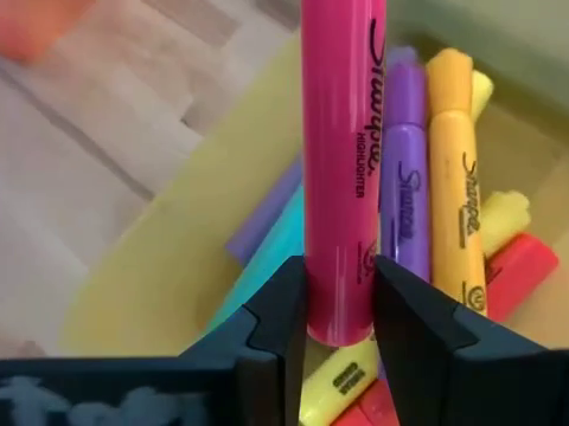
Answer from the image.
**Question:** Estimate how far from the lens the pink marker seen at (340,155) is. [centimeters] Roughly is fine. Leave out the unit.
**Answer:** 8

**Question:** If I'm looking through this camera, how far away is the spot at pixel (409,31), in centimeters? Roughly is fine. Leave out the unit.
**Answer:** 16

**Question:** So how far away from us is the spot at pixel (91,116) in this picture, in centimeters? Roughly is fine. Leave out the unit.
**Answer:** 22

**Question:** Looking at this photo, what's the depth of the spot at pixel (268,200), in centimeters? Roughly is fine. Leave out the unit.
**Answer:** 17

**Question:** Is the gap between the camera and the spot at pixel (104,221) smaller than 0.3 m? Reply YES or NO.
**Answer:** YES.

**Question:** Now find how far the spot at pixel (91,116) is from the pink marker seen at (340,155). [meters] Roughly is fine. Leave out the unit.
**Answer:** 0.19

